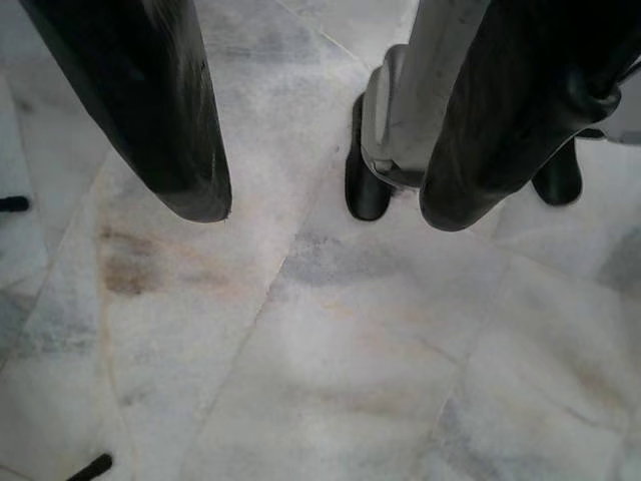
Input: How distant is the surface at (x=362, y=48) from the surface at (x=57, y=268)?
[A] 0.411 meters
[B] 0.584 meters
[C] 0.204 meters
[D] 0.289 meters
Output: [B] 0.584 meters
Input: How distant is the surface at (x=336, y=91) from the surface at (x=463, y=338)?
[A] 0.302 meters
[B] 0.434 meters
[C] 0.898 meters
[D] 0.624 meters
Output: [B] 0.434 meters
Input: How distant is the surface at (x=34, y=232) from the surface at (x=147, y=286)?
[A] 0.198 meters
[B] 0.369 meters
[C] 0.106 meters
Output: [A] 0.198 meters
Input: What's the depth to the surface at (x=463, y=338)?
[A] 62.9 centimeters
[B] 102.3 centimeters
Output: [A] 62.9 centimeters
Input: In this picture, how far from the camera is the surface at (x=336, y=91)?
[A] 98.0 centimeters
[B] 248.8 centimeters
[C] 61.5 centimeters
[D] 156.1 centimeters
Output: [C] 61.5 centimeters
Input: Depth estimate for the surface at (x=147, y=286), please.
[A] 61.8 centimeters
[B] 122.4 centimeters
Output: [A] 61.8 centimeters
